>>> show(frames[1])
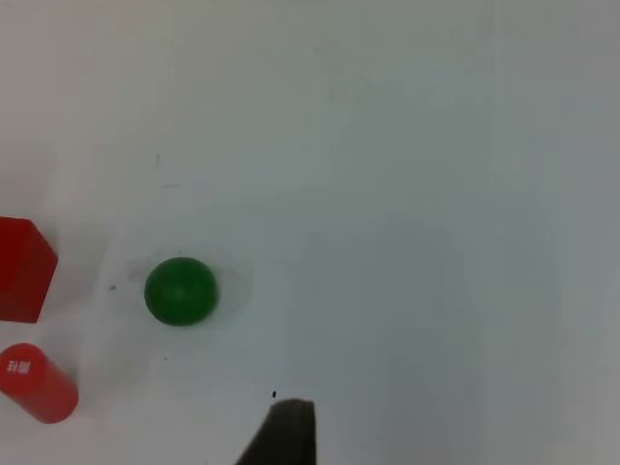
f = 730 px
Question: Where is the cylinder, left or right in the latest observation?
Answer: left

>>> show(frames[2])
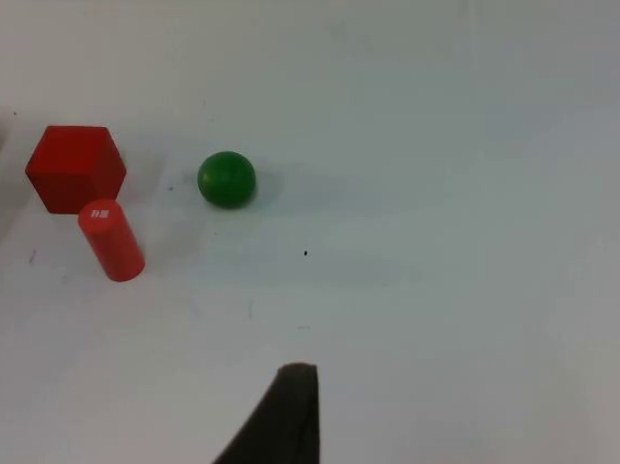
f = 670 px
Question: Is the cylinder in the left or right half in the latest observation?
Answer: left

